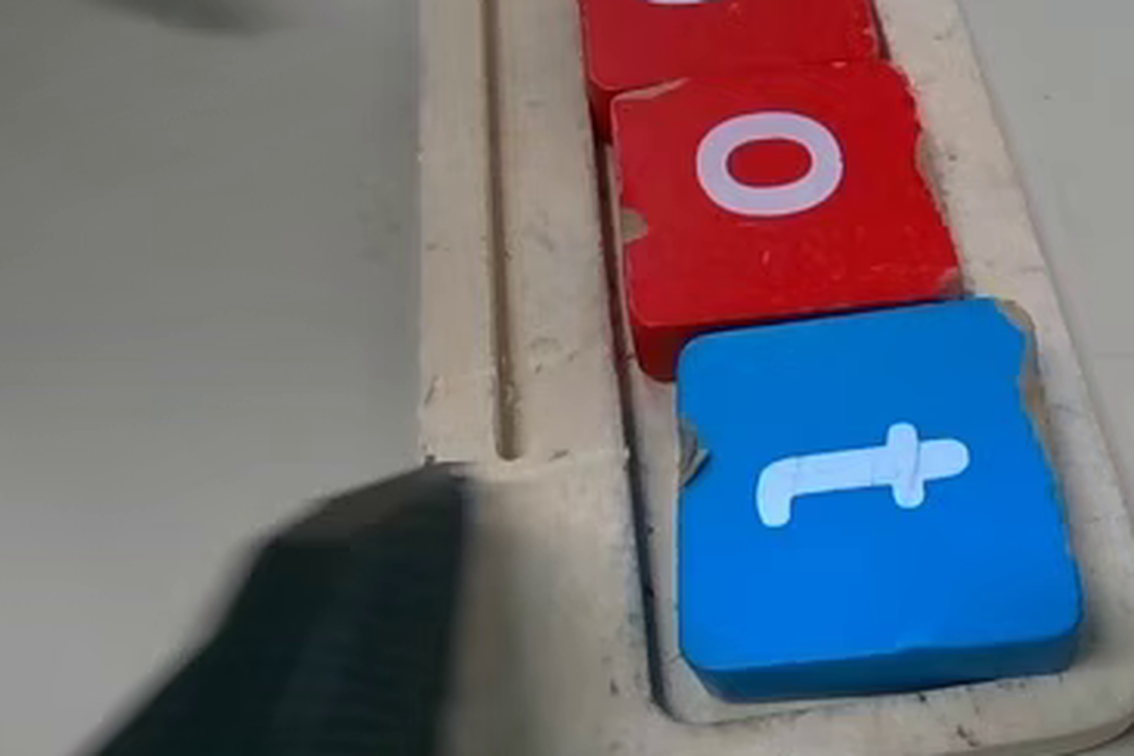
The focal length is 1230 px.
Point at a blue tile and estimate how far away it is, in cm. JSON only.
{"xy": [875, 543], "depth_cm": 9.5}
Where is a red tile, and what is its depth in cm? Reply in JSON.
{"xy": [779, 202], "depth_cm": 11.5}
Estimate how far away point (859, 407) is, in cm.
10.1
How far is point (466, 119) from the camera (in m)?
0.13
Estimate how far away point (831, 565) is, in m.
0.09
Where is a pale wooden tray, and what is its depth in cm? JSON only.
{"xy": [593, 729], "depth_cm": 9.6}
